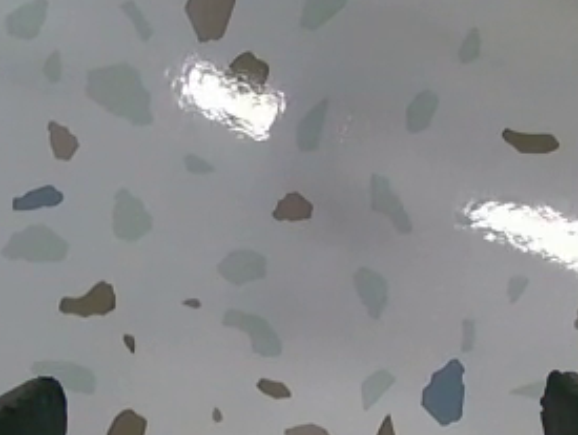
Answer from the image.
> Please identify which of point (57, 274) and point (486, 83) is nearest the camera.
Point (486, 83)
> Distance from point (276, 146) to point (85, 9)? Answer in centimetres.
6.1cm
> Between point (333, 116) and point (57, 274), what's the distance? Answer in centimetres.
9.7cm
> Under 10cm from the camera, point (354, 238)? (yes/no)
No
> What depth does the camera see point (85, 9) at? Answer in centimetres.
21.9cm
